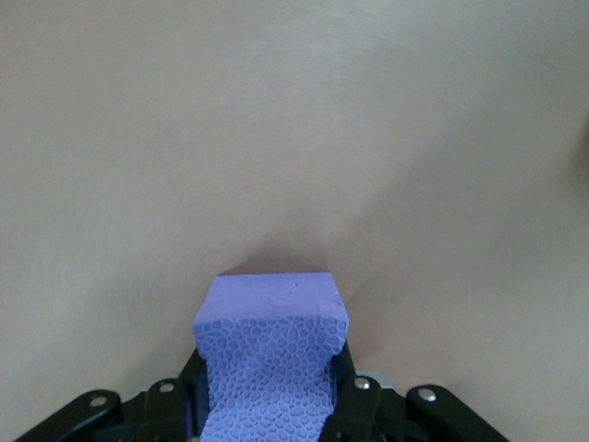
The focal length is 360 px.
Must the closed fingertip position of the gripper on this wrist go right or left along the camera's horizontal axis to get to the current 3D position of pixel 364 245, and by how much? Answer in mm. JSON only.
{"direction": "right", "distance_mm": 47}

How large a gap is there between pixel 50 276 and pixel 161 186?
7.5 centimetres

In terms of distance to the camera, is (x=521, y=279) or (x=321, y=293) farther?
(x=521, y=279)

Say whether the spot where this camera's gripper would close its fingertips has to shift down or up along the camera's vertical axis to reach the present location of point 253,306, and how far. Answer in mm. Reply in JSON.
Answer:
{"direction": "up", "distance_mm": 26}

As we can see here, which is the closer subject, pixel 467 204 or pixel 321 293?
pixel 321 293

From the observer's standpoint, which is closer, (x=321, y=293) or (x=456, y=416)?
(x=456, y=416)

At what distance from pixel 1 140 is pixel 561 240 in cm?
29.3

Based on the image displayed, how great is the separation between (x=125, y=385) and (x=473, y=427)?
0.574ft

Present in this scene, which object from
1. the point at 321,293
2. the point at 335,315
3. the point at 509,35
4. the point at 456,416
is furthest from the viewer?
the point at 509,35

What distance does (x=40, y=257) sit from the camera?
0.590 feet

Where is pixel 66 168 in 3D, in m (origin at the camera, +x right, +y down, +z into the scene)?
(-0.113, -0.027, 0.174)

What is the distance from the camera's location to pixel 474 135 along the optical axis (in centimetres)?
18.3

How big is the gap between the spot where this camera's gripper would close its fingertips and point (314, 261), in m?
0.050

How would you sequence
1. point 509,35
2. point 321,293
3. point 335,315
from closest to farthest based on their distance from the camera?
1. point 335,315
2. point 321,293
3. point 509,35

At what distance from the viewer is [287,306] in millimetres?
142

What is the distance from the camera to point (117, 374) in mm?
191

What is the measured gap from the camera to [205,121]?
17.5cm

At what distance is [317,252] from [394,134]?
2.83 inches

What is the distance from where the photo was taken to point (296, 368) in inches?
5.28

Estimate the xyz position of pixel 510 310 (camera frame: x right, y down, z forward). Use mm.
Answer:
(119, 49, 196)

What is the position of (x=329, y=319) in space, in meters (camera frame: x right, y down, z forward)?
(0.012, 0.036, 0.133)

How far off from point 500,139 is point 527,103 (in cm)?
2.3

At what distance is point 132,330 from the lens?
0.188 m

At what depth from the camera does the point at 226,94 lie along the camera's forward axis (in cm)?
17.3

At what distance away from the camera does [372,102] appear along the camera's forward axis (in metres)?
0.178

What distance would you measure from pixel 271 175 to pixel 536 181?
140mm

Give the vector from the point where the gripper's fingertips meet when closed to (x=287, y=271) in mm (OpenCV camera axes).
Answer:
(6, -34, 24)
